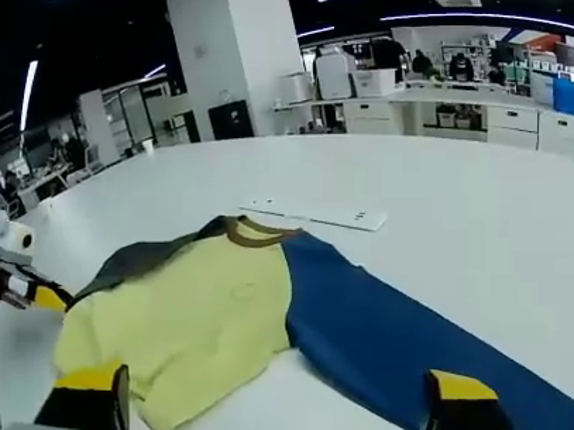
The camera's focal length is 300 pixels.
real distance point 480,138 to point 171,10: 425.7 cm.
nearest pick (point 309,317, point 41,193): Point 309,317.
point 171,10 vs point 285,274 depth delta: 233.7 cm.
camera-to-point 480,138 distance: 338.3 cm.
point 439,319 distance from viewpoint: 25.7 cm.
